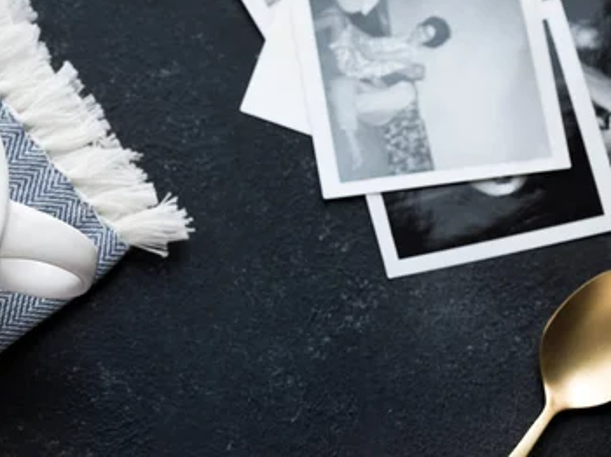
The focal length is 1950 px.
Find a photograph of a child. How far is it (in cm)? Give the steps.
Pixel: (428, 79)
Endpoints: (302, 72), (554, 86)
Size in the image = sqrt((554 - 302)^2 + (86 - 72)^2) = 252 px
Physical size: about 8.1 cm
Depth = focal length * physical size / size in the image = 1950 * 8.1 / 252 = 62.7 cm
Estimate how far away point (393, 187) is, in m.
0.62
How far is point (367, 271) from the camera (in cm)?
60.7
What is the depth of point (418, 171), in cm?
61.9
